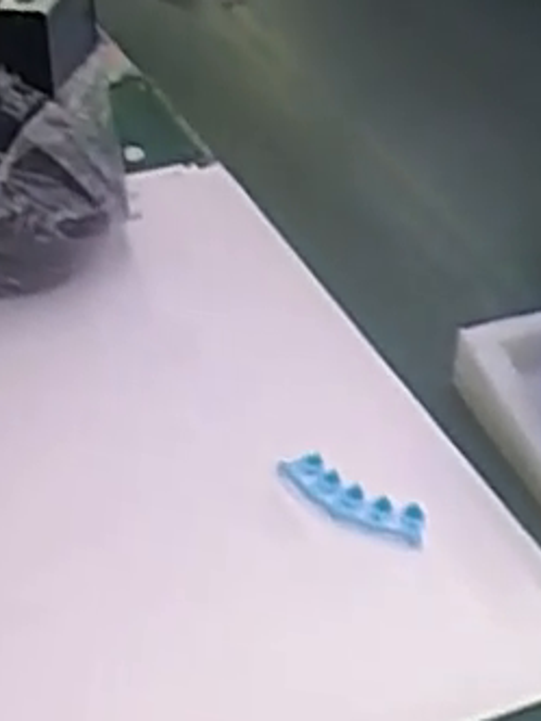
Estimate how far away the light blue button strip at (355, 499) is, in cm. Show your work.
Edges: (277, 463), (423, 537)
Real span ≈ 9.7 cm
Apparent span = √((423 - 277)² + (537 - 463)²) = 164 px
Focal length ≈ 1280 px
Distance from the camera = focal length · real span / apparent span = 1280 · 9.7 / 164 = 75.7 cm
